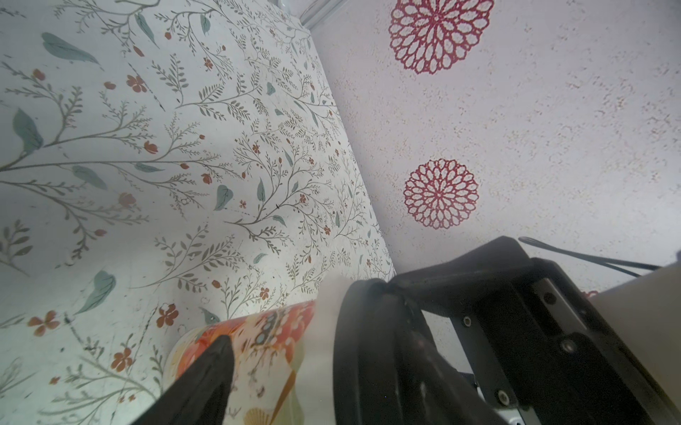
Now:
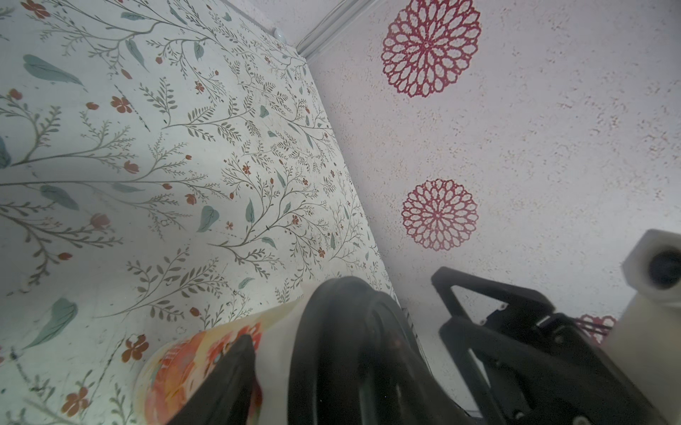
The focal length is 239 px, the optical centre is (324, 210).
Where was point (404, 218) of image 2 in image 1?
[406, 197]
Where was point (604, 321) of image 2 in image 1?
[590, 295]
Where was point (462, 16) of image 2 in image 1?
out of view
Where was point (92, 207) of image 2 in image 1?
[119, 186]
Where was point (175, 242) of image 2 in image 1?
[195, 220]
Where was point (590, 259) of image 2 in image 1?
[582, 238]
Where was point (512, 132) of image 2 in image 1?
[518, 113]
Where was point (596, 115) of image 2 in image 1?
[602, 96]
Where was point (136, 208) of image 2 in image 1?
[158, 188]
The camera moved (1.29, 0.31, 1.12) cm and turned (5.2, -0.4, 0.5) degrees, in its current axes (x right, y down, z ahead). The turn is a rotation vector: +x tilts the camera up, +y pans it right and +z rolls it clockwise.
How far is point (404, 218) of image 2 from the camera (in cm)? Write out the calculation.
Same point in image 1: (406, 197)
Lens distortion: small
Corrected for the turn = (406, 197) rotated by (-5.2, 0.4, -0.5) degrees = (408, 218)
Shift in x = 408 − 404 = 4 px, too small to triangulate
Estimated depth ≈ 65.1 cm
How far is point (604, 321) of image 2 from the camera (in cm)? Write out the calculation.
Same point in image 1: (590, 295)
Lens distortion: small, but non-square pixels can throw off triangulation
Estimated depth ≈ 47.8 cm
